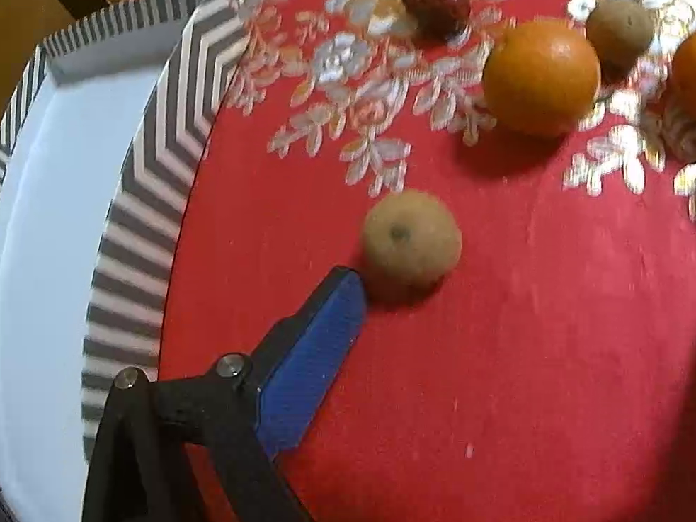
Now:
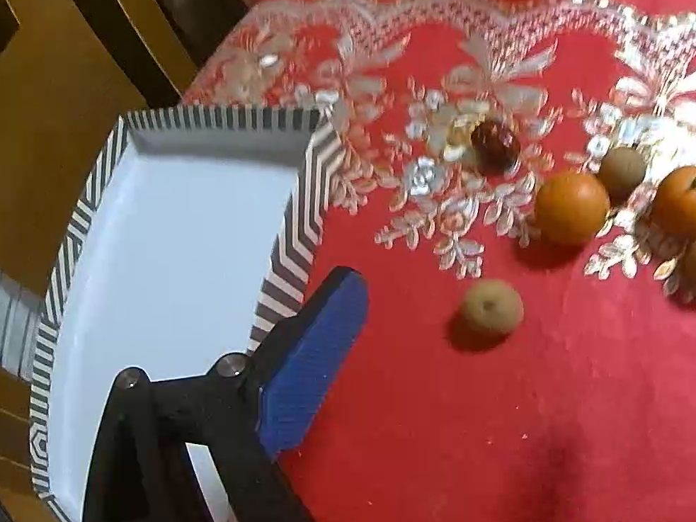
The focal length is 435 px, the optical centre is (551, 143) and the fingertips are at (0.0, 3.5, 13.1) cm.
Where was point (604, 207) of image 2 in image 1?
[592, 75]
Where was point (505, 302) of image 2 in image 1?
[428, 230]
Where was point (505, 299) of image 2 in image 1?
[428, 225]
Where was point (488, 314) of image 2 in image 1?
[400, 248]
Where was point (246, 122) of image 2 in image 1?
[144, 19]
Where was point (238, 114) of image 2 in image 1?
[136, 10]
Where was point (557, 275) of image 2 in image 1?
[519, 187]
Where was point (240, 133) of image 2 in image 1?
[140, 35]
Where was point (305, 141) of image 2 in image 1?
[189, 20]
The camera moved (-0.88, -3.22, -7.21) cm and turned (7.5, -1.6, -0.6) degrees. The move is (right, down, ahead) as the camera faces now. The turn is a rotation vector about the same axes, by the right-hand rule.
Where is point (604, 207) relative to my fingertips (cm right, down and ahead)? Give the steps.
Match in image 1: (592, 75)
Lens distortion: small
Without the rotation = (592, 75) rotated by (-7.5, 1.6, 0.6) degrees = (604, 133)
Disparity in y = 133 − 207 = -74 px
Pixels from centre = 133 − 143 = -10 px
Depth = (focal length × move down − pixels from centre × move ahead) ÷ disparity = (435 × (-3.22) − (-10) × (-7.21)) ÷ (-74) = (-1400.7 − 72.1) ÷ (-74) = -1472.8 ÷ (-74) = 19.9 cm
Right of the camera = (x − centre x) × depth ÷ focal length = (604 − 551) × 19.9 ÷ 435 = 2.4 cm
Down from the camera = (y − centre y) × depth ÷ focal length = (207 − 143) × 19.9 ÷ 435 = 2.9 cm
Offset = (right, down, depth) − fingertips = (2.4, 2.9, 19.9) − (0.0, 3.5, 13.1) = (2.4, -0.6, 6.8) cm
Is that point where the fingertips would close? no
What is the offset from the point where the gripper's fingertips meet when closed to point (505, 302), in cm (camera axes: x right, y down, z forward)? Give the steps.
Match in image 1: (428, 230)
Lens distortion: small
Without the rotation = (428, 230) rotated by (-7.5, 1.6, 0.6) degrees = (436, 289)
Disparity in x = 436 − 505 = -69 px
Pixels from centre = 436 − 551 = -115 px
Depth = (focal length × move right − pixels from centre × move ahead) ÷ disparity = (435 × (-0.88) − (-115) × (-7.21)) ÷ (-69) = (-382.8 − 829.15) ÷ (-69) = -1211.95 ÷ (-69) = 17.6 cm
Right of the camera ≈ -1.9 cm
Down from the camera ≈ 6.8 cm
Offset = (right, down, depth) − fingertips = (-1.9, 6.8, 17.6) − (0.0, 3.5, 13.1) = (-1.9, 3.3, 4.5) cm
Is that point where the fingertips would close? no
